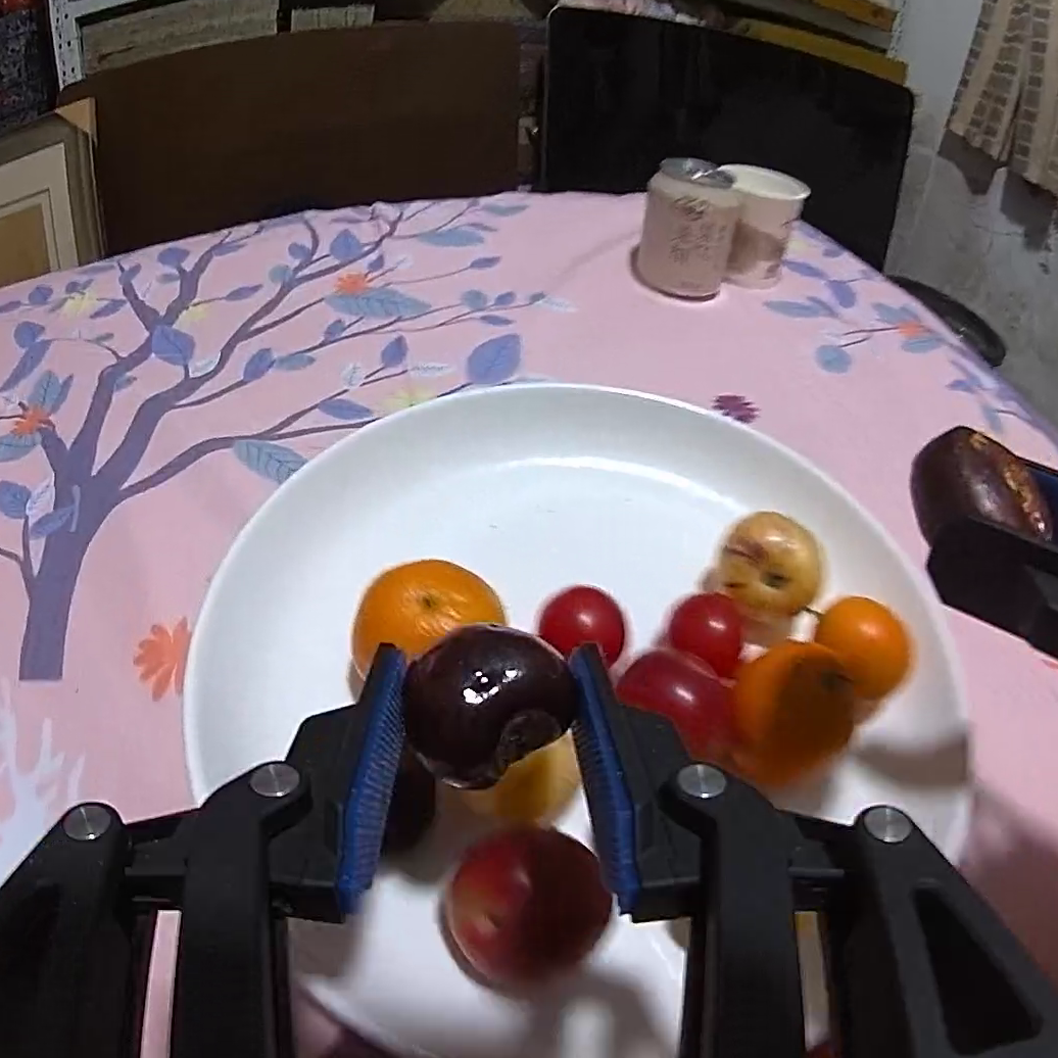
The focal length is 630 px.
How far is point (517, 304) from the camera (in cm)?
38.6
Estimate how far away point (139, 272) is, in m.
0.416
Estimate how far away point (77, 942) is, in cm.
4.4
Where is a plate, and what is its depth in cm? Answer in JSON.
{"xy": [542, 487], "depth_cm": 25.9}
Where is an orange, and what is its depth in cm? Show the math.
Pixel: (418, 603)
Opposite edges: (352, 630), (485, 582)
Size in pixels = sqrt((485 - 352)**2 + (630 - 582)**2) = 141 px
True size ~ 4.1 cm
Depth = focal length * true size / size in pixels = 630 * 4.1 / 141 = 18.3 cm
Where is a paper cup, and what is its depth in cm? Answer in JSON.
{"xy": [769, 197], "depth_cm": 37.5}
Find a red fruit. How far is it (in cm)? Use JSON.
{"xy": [525, 907], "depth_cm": 11.8}
